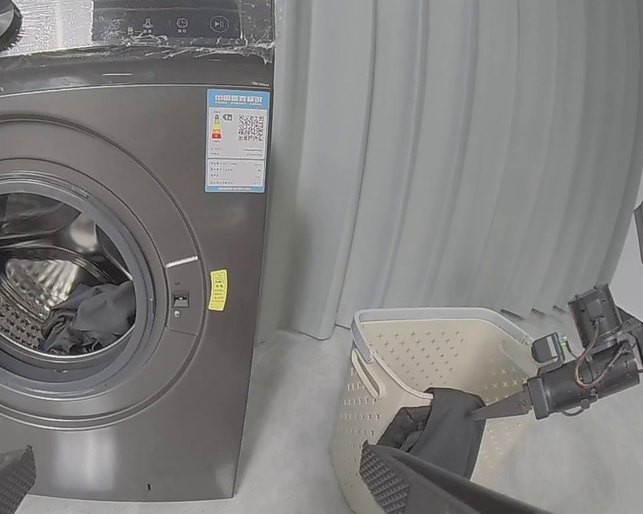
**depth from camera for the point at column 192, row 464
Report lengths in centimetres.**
51.9 centimetres

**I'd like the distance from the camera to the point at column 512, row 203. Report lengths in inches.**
55.1 inches

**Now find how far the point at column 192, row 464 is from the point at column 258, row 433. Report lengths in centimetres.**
29.6 centimetres

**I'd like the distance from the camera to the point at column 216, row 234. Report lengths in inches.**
15.5 inches

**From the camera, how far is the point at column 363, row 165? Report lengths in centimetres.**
112.5 centimetres

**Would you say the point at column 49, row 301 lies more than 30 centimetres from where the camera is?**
yes

